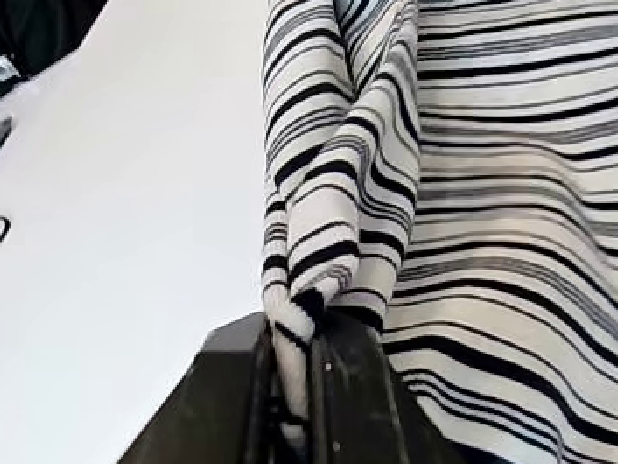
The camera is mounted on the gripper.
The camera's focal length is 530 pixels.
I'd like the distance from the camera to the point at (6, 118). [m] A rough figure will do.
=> 0.79 m
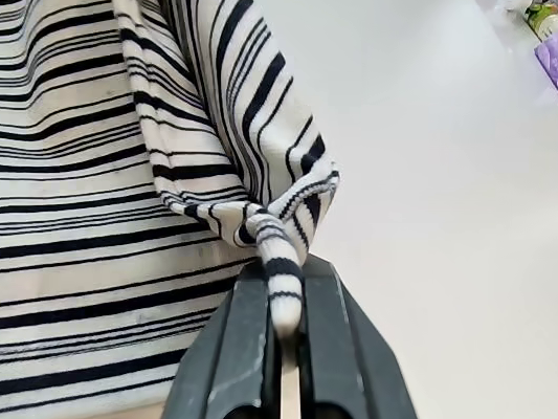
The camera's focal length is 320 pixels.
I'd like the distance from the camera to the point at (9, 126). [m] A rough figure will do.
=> 0.14 m
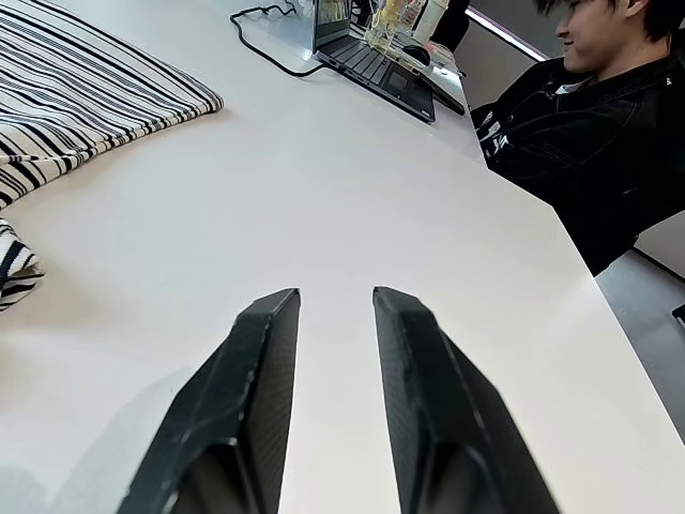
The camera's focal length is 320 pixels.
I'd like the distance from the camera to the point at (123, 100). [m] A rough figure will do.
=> 0.26 m
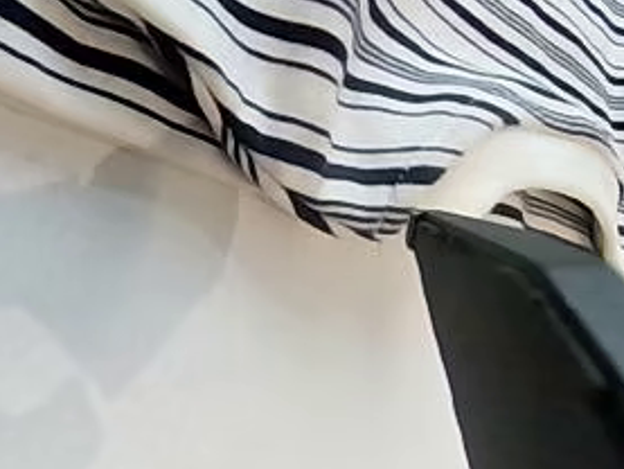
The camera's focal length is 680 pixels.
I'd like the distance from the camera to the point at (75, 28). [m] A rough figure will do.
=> 0.11 m
